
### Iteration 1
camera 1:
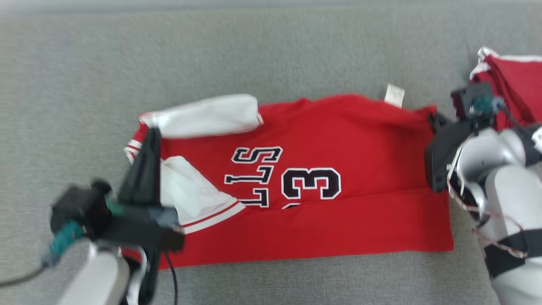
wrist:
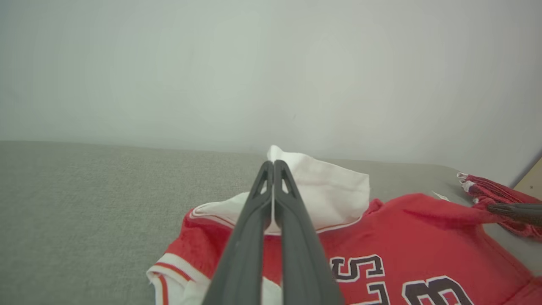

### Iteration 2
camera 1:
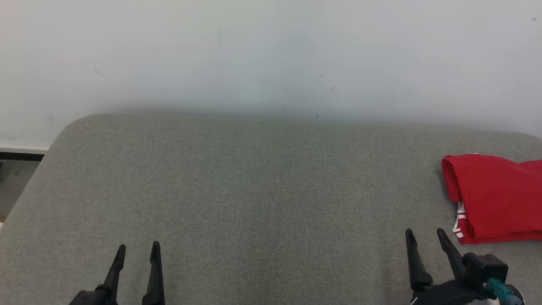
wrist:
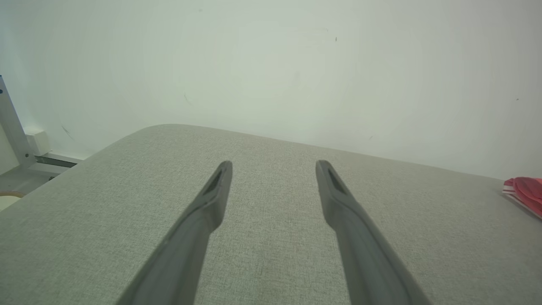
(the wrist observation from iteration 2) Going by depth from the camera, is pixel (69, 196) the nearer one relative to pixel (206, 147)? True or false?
True.
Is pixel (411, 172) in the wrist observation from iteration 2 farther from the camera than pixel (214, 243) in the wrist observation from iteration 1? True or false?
True.
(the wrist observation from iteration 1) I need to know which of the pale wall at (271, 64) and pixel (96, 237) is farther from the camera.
The pale wall at (271, 64).
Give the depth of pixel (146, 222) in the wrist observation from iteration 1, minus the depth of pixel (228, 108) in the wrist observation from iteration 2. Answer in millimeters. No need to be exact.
-436 mm.
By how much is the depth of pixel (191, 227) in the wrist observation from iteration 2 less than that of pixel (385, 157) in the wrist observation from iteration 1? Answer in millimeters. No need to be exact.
598 mm.
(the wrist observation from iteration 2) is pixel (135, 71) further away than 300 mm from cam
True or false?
True.
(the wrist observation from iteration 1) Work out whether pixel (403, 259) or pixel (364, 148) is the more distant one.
Pixel (364, 148).
